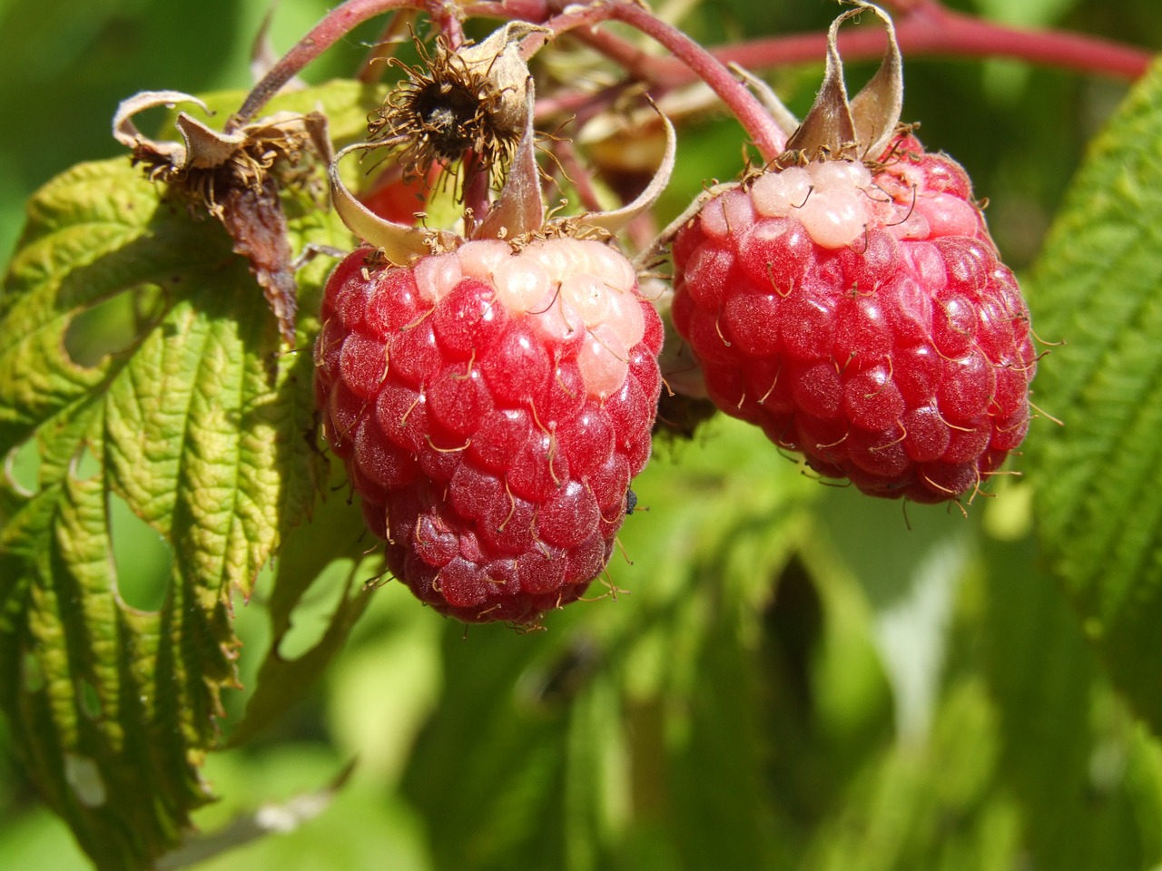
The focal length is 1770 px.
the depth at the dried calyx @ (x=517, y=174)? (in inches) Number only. 3.7
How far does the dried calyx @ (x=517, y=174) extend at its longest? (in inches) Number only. 0.7
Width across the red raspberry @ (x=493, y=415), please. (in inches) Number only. 0.7
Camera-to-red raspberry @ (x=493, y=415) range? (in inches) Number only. 3.6
